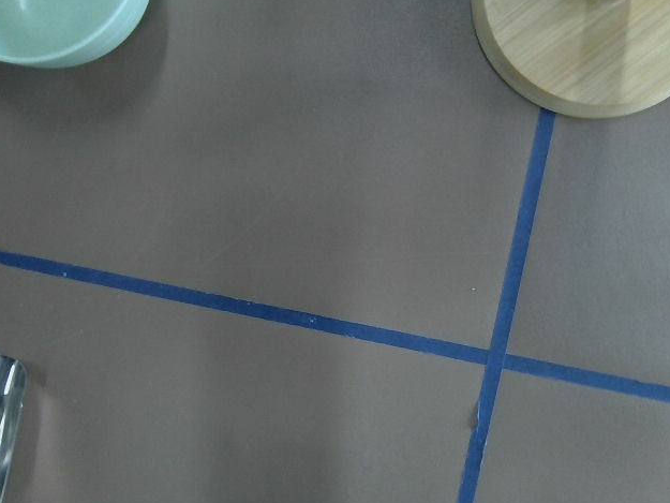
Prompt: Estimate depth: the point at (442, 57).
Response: Looks like 0.31 m.

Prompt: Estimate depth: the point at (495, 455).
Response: Looks like 0.31 m.

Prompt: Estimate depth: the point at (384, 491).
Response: Looks like 0.32 m.

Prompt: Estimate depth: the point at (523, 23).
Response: Looks like 0.29 m.

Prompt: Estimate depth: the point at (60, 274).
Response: Looks like 0.33 m.

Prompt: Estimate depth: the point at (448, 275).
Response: Looks like 0.31 m.

